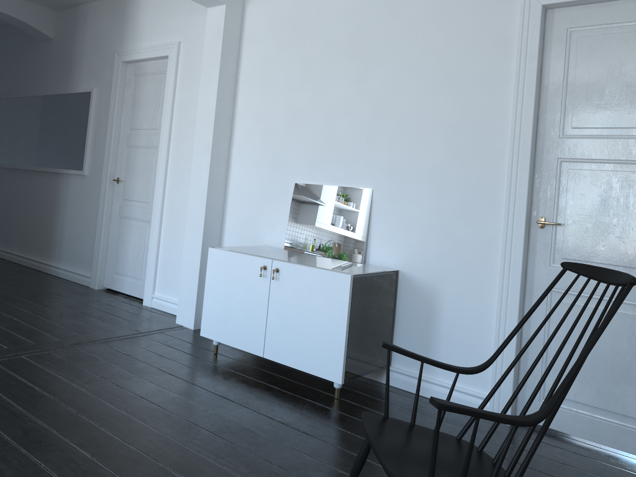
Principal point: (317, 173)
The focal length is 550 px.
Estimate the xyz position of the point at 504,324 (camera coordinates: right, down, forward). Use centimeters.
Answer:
(104, 85, 307)

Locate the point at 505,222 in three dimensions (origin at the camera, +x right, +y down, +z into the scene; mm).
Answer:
(1066, 281, 3114)

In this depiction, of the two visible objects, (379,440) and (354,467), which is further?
(354,467)

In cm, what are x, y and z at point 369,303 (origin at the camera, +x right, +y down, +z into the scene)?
(92, 231, 973)

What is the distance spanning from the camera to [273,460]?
93.5 inches

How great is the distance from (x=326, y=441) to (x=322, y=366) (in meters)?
0.57

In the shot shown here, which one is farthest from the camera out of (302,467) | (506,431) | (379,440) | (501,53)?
(501,53)

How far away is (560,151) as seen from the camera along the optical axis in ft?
9.99

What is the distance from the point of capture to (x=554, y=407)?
1.65 metres

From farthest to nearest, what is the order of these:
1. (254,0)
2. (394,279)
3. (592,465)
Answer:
1. (394,279)
2. (254,0)
3. (592,465)

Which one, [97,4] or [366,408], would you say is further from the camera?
[97,4]

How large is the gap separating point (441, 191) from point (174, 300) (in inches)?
107

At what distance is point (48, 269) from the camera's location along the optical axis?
619 cm

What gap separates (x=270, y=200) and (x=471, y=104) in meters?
1.72

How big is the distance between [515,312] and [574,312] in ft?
0.98

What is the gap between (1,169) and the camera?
7.19 m

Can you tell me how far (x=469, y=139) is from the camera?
332 cm

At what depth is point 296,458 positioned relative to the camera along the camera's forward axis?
242 centimetres

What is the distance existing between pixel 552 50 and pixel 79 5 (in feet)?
17.6

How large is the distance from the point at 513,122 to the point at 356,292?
6.90 m

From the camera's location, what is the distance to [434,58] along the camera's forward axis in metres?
3.51

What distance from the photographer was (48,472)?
212 cm

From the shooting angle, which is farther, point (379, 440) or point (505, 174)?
point (505, 174)
